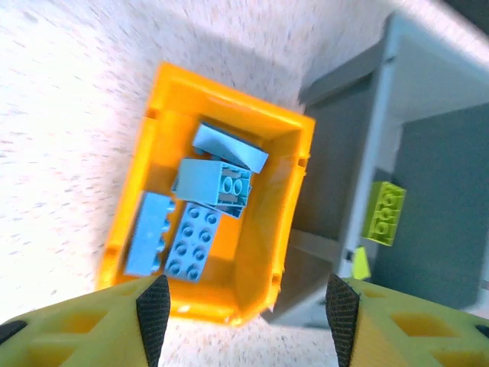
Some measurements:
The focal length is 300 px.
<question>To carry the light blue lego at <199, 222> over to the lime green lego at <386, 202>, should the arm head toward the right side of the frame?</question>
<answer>yes</answer>
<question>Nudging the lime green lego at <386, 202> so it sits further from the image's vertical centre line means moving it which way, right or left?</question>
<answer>right</answer>
